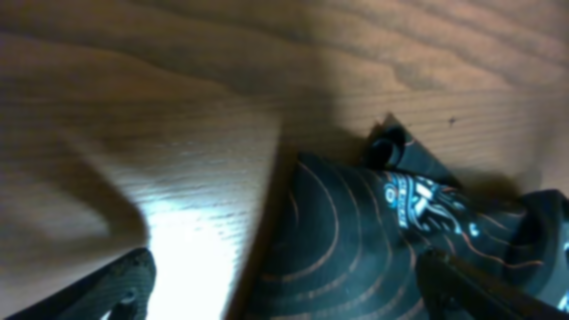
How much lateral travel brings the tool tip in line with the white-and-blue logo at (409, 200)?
Right by 6.0 cm
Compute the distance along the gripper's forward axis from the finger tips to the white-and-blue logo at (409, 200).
About 4.7 cm
